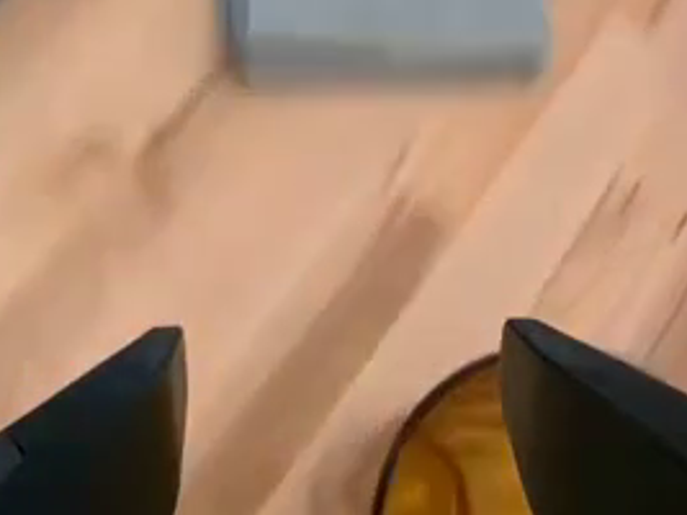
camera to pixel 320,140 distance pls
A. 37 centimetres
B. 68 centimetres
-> A
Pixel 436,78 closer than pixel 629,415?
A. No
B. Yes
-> A
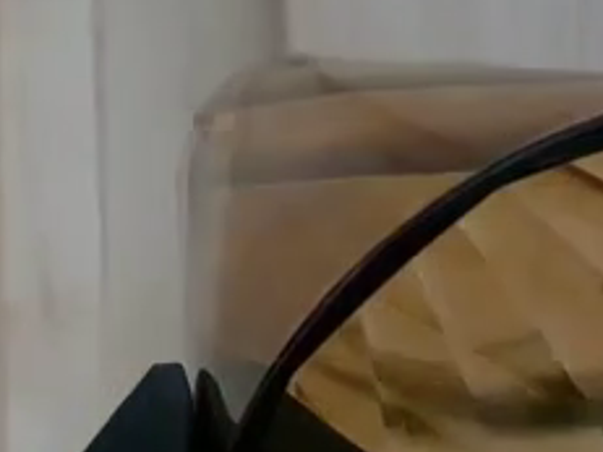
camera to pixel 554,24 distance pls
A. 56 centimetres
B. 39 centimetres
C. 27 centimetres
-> B
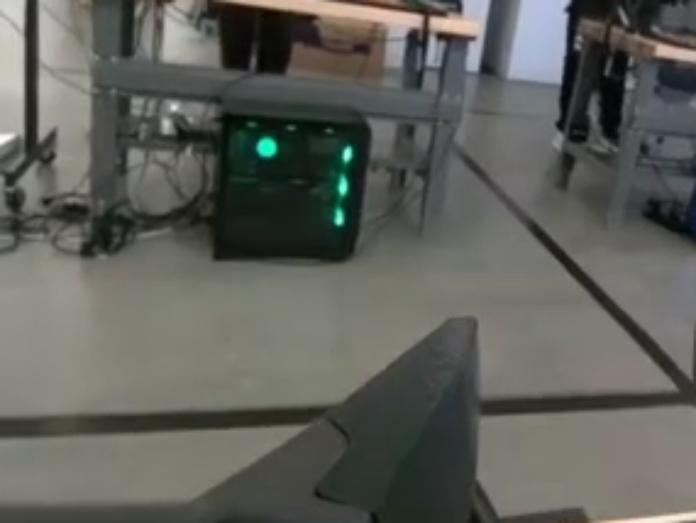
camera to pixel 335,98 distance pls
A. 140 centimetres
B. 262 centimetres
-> B
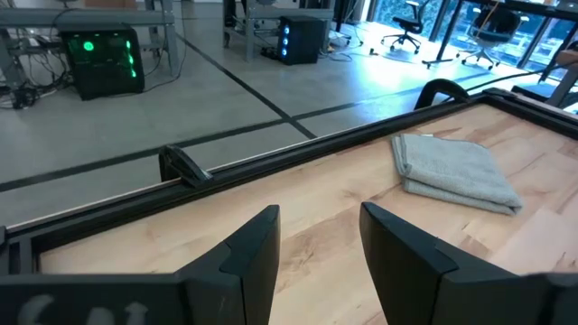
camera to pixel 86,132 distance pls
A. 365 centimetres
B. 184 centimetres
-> B
